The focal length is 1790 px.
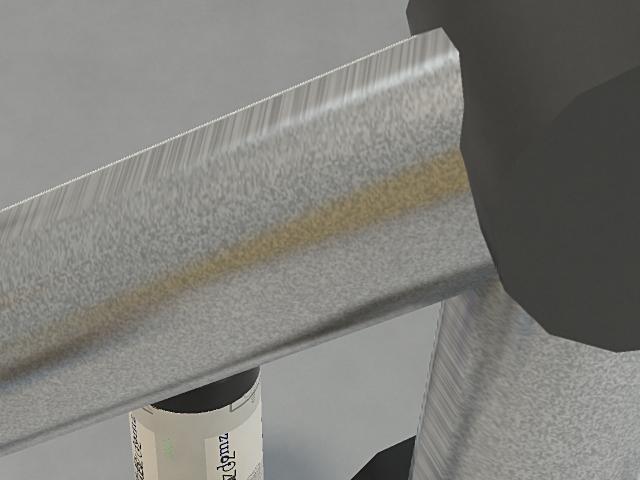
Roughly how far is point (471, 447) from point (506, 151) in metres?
0.144

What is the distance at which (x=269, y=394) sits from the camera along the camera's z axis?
1.034m

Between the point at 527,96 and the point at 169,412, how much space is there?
426mm

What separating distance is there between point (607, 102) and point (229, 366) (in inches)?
6.97

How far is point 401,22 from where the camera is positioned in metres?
1.351

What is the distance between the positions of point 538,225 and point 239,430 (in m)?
0.422

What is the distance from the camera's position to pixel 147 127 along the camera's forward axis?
1.244m

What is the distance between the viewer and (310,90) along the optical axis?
568 mm

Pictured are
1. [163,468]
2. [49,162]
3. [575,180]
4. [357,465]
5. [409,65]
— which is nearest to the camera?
[575,180]

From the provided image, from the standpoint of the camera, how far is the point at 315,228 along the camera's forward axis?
0.550 m

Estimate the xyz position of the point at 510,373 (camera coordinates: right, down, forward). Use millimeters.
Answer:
(61, 43, 575)

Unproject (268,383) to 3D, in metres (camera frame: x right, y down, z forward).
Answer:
(-0.030, 0.084, 1.041)

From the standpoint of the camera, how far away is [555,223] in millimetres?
502

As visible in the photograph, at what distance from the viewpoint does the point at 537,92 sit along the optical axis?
491 mm

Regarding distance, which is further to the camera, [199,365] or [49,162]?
[49,162]

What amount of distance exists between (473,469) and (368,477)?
0.374 feet

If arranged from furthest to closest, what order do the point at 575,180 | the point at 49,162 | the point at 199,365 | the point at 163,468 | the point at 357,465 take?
the point at 49,162 → the point at 357,465 → the point at 163,468 → the point at 199,365 → the point at 575,180

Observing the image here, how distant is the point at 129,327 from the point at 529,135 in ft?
0.535

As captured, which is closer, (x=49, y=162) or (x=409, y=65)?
(x=409, y=65)

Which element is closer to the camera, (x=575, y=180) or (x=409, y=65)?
(x=575, y=180)

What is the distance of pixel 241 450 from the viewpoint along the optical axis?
90.9cm

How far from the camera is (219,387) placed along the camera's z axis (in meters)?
0.872

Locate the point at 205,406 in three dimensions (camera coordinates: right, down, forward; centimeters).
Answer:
(-5.6, 8.2, 87.7)
